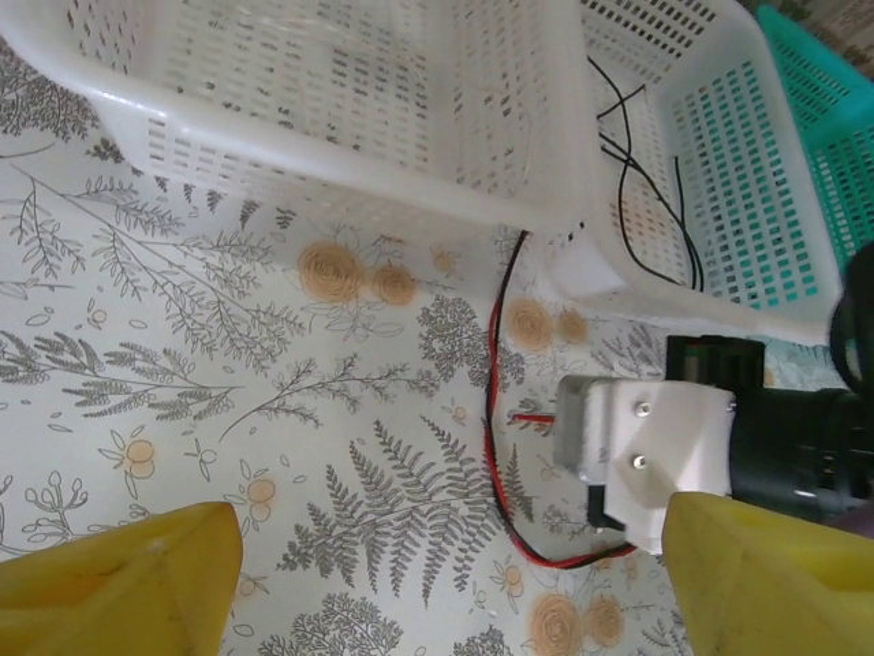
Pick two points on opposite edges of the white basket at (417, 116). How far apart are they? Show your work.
Actual span ≈ 24.2 cm
Opposite edges: (103, 120), (578, 120)
Span in the image = 578 − 103 = 475 px
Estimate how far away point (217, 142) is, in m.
0.198
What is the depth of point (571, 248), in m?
0.332
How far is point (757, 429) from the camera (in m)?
0.223
